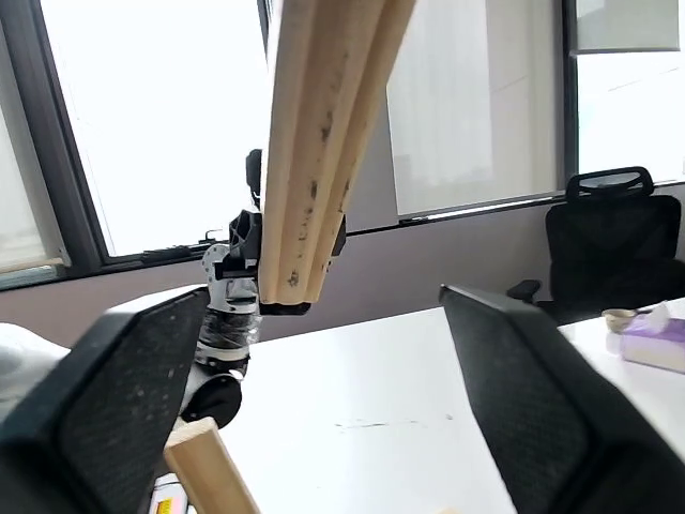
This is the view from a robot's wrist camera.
(1) Locate the held leg with one point.
Solution: (321, 139)
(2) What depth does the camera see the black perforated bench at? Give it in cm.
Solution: not found
(3) Quick one: depth of point (406, 486)? Give it in cm.
Solution: 40.5 cm
(4) Tell me the distance between the camera and point (319, 112). Give it in cm.
Solution: 10.6 cm
